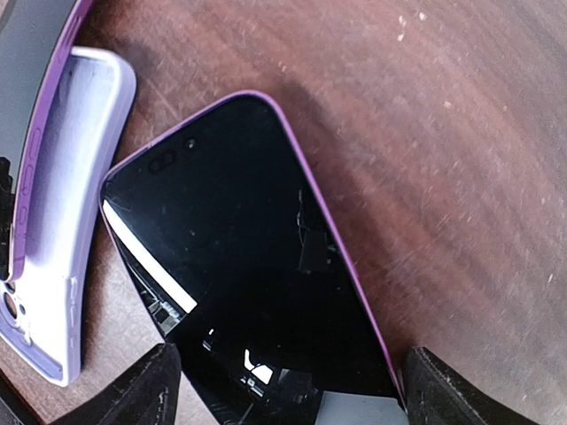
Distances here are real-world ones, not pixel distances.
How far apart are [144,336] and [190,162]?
7.1 centimetres

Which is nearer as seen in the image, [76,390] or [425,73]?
[425,73]

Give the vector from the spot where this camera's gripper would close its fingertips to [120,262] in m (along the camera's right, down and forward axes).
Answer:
(-0.064, -0.035, 0.007)

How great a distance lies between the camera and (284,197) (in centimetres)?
8.3

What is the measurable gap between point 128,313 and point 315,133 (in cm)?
9.6

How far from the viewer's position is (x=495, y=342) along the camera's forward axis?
0.09 metres

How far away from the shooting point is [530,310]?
0.282 ft

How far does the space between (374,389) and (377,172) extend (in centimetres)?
7.3

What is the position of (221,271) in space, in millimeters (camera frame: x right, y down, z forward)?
(-20, 18, 87)

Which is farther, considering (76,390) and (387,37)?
(76,390)

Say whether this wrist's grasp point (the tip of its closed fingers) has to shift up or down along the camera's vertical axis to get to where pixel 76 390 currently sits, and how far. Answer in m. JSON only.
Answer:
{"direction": "down", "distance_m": 0.042}

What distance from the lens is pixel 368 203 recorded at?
0.09m

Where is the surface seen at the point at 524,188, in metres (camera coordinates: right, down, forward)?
(0.082, -0.008, 0.082)

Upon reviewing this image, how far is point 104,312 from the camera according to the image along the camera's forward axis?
10.3 cm

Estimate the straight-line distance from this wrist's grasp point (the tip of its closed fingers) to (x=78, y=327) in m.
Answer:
0.09

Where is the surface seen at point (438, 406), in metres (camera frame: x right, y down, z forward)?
(0.045, 0.058, 0.068)

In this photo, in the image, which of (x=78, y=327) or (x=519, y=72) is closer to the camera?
(x=519, y=72)

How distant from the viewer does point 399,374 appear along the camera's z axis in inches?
3.65

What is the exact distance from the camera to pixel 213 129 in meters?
0.08

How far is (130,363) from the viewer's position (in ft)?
0.34

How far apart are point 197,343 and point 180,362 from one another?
0.046 feet

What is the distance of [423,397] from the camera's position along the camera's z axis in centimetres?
7.7

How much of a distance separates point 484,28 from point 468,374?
129 mm

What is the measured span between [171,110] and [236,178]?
35 mm

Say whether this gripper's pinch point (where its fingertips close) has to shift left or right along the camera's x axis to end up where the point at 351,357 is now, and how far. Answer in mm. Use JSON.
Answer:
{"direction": "right", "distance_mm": 19}
